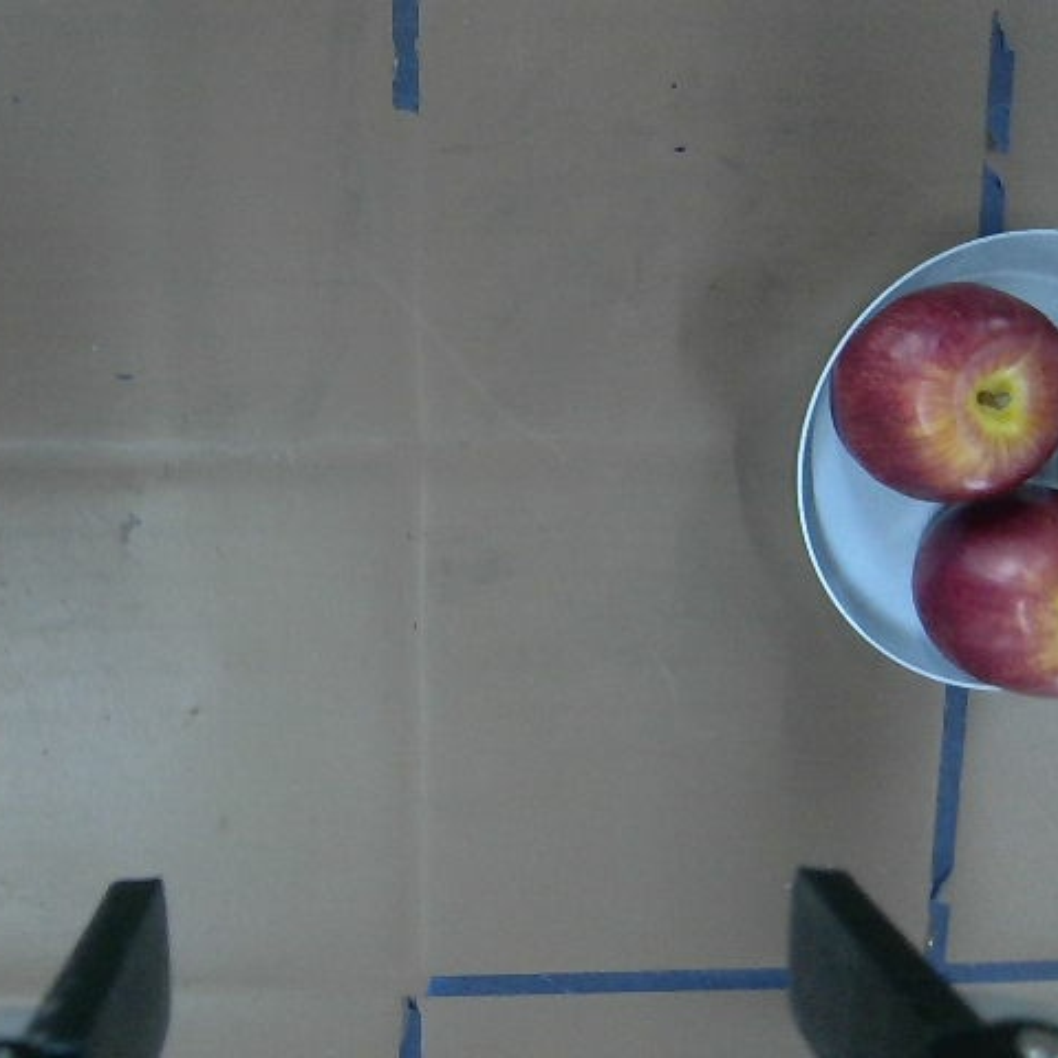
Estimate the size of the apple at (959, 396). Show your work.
Physical span ≈ 7.6 cm
Edge pixels: (878, 315), (1034, 471)
Span in the image = √((1034 - 878)² + (471 - 315)²) = 221 px
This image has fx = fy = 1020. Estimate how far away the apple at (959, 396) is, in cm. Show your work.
Distance = focal length · physical span / span in the image = 1020 · 7.6 / 221 = 35.1 cm
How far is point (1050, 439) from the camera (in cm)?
35.5
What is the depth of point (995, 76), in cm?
39.8
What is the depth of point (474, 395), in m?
0.413
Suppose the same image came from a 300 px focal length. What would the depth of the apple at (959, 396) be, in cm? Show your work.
Distance = focal length · physical span / span in the image = 300 · 7.6 / 221 = 10.3 cm
